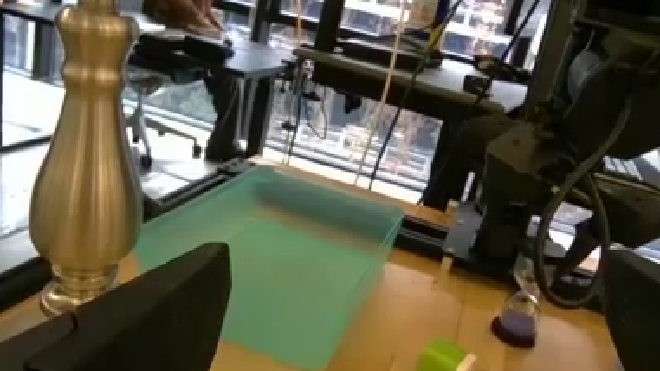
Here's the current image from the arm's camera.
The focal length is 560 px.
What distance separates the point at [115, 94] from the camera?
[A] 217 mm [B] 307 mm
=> B
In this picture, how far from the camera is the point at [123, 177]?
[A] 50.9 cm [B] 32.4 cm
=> B
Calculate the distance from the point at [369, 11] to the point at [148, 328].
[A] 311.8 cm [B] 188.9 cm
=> A
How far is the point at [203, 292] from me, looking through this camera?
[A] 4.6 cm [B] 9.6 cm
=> B
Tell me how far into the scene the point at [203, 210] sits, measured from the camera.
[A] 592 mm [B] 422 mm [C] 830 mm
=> A
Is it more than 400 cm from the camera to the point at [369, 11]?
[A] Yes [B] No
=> B
